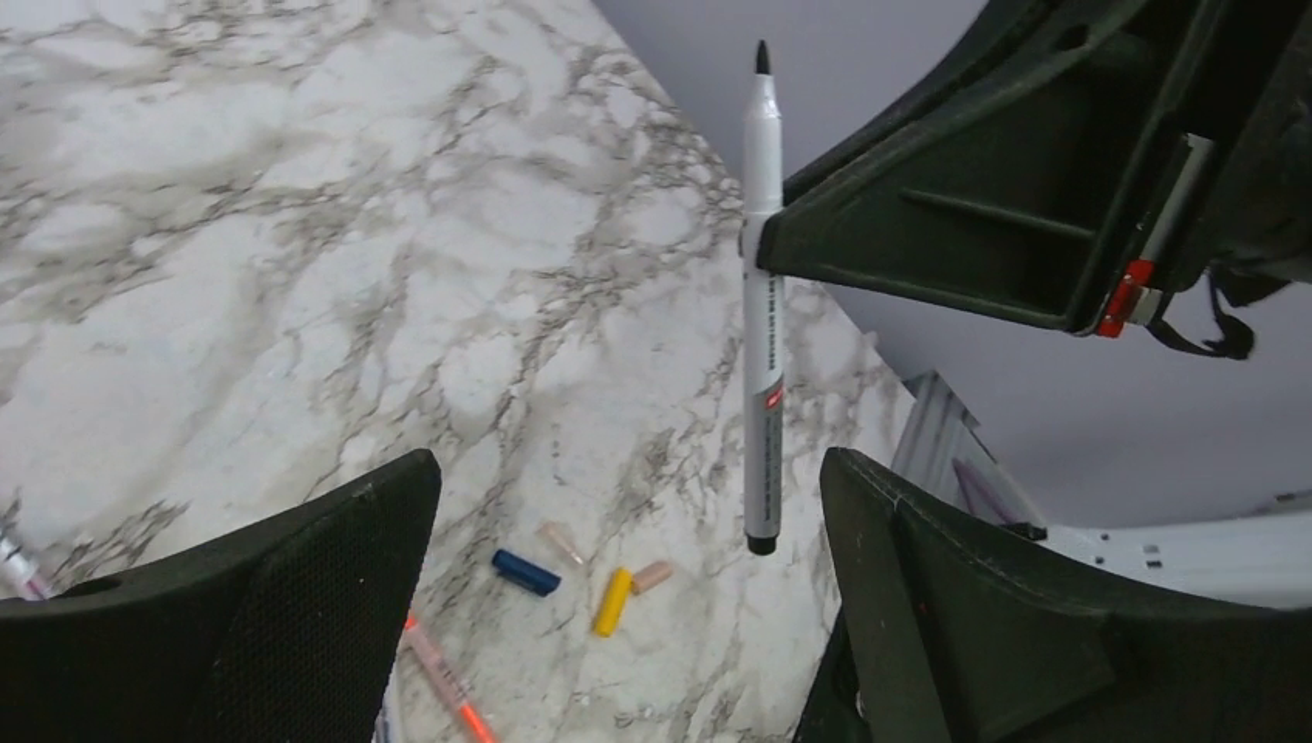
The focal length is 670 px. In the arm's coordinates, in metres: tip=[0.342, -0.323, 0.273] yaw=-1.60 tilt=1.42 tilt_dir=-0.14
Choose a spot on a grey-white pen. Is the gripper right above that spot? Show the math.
Grey-white pen: at (763, 163)
Spot straight below the gripper: (337, 624)
Gap right in the picture: about 0.006 m
Gap up in the picture: about 0.059 m
Picture right, in the arm's axes = (cos(yaw), sin(yaw)) = (cos(-1.60), sin(-1.60)) = (-0.029, -1.000)
Picture up, in the arm's axes = (-sin(yaw), cos(yaw)) = (1.000, -0.029)
Move = gap right * picture right + gap up * picture up = 0.006 * (-0.029, -1.000) + 0.059 * (1.000, -0.029) = (0.059, -0.008) m
New position = tip + move = (0.342, -0.323) + (0.059, -0.008) = (0.401, -0.331) m
Length of the move = sqrt(0.059^2 + (-0.008)^2) = 0.060 m
Lined up (within 0.02 m)? 0.060 >= 0.02, so no
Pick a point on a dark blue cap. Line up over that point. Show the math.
Dark blue cap: at (534, 579)
Spot straight below the gripper: (337, 624)
Gap right in the picture: about 0.099 m
Gap up in the picture: about 0.033 m
Picture right, in the arm's axes = (cos(yaw), sin(yaw)) = (cos(-1.60), sin(-1.60)) = (-0.029, -1.000)
Picture up, in the arm's axes = (-sin(yaw), cos(yaw)) = (1.000, -0.029)
Move = gap right * picture right + gap up * picture up = 0.099 * (-0.029, -1.000) + 0.033 * (1.000, -0.029) = (0.030, -0.100) m
New position = tip + move = (0.342, -0.323) + (0.030, -0.100) = (0.372, -0.423) m
Length of the move = sqrt(0.030^2 + (-0.100)^2) = 0.104 m
Already lined up (within 0.02 m)? 0.104 >= 0.02, so no
